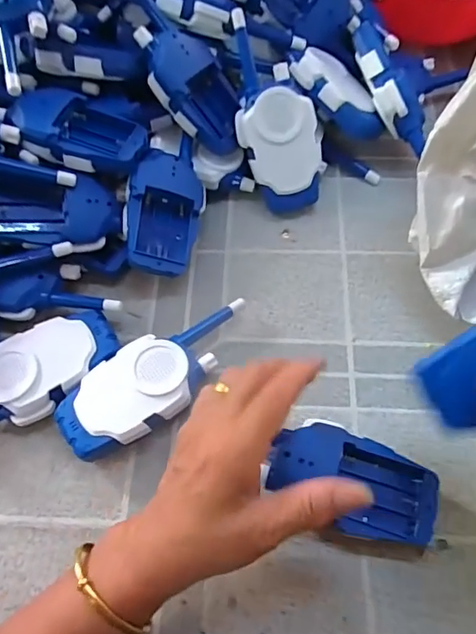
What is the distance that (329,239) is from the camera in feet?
1.428

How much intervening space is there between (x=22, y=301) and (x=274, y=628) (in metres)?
0.300

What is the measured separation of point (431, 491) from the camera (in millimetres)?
315

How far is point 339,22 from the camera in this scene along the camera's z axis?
0.440m

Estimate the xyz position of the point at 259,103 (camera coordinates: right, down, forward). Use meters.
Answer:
(0.018, -0.177, 0.397)

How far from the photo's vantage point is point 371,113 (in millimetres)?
426

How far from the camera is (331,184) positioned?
460mm

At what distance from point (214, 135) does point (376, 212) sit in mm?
164

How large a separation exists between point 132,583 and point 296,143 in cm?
34.7

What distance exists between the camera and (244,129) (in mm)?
404

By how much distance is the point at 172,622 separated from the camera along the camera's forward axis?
0.300 metres

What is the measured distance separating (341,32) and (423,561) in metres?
0.447

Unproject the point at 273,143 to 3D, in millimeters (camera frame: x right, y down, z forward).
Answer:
(30, -148, 407)

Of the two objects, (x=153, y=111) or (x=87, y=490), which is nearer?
(x=87, y=490)

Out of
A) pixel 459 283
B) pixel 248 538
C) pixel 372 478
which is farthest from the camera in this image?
pixel 459 283

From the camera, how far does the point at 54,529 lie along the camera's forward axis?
1.084 feet

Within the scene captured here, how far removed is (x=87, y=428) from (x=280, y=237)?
235mm

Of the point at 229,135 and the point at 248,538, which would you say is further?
the point at 229,135

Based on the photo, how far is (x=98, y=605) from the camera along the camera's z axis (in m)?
0.244

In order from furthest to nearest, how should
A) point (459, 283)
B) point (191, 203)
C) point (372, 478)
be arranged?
point (191, 203)
point (459, 283)
point (372, 478)

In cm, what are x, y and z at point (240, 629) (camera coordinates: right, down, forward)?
(0.2, 19.9, 30.0)

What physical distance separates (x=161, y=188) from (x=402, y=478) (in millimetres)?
284
